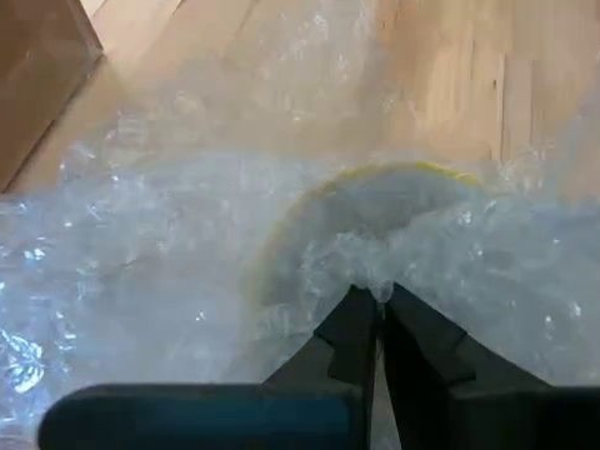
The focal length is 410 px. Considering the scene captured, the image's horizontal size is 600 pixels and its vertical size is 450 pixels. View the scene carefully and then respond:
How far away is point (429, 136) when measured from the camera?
0.823 feet

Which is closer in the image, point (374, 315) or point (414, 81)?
point (374, 315)

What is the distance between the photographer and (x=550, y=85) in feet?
0.896

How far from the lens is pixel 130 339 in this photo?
0.191m

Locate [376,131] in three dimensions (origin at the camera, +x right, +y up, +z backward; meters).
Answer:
(0.048, 0.058, -0.251)

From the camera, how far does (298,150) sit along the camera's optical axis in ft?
0.794

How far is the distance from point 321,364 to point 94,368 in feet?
0.520

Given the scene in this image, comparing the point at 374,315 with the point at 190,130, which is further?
the point at 190,130

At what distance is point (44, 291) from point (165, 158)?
0.094 metres

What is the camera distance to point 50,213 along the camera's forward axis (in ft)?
0.712

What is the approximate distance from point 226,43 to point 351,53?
0.084 m

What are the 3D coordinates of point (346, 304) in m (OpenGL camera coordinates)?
(0.010, -0.017, -0.088)

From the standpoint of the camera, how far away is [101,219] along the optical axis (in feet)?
0.719

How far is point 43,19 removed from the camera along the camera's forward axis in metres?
0.214

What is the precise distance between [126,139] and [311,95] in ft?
0.371

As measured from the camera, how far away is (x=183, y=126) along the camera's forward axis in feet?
0.811

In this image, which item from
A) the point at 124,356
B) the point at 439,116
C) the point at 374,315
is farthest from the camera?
the point at 439,116
